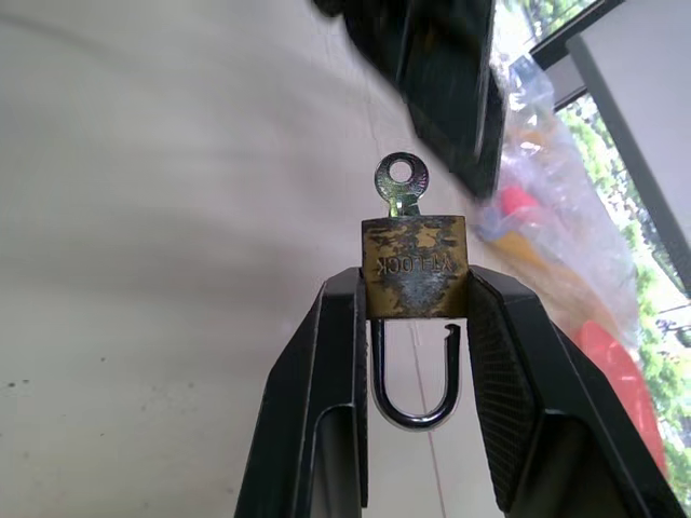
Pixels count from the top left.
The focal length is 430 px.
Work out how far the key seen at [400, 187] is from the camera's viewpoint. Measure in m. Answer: Close to 0.108 m.
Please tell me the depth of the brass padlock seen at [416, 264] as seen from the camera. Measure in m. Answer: Estimated at 0.097 m.
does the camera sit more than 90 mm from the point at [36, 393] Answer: yes
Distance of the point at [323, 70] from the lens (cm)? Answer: Maybe 35.3 cm.
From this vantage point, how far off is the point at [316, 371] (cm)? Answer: 6.6 cm.
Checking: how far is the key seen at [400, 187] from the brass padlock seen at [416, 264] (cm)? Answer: Best guess: 2.2 cm.
